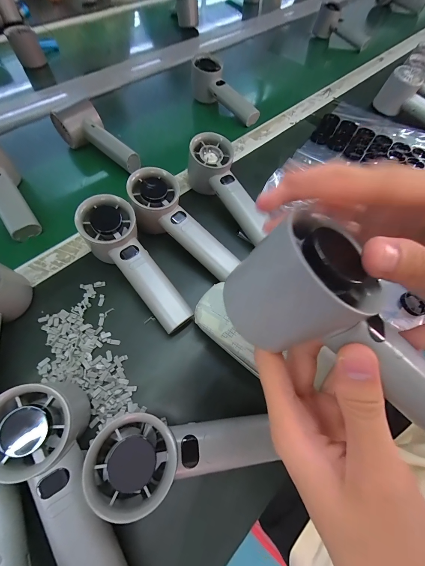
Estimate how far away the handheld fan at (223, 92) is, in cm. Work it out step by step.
Endpoints: (193, 58), (248, 127)
True size ≈ 16.7 cm
Size in pixels = √((248 − 193)² + (127 − 58)²) = 88 px
Focal length ≈ 250 px
Distance = focal length × true size / size in pixels = 250 × 16.7 / 88 = 47.4 cm
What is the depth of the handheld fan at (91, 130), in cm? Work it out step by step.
Endpoints: (70, 106), (130, 174)
True size ≈ 14.0 cm
Size in pixels = √((130 − 70)² + (174 − 106)²) = 91 px
Distance = focal length × true size / size in pixels = 250 × 14.0 / 91 = 38.5 cm
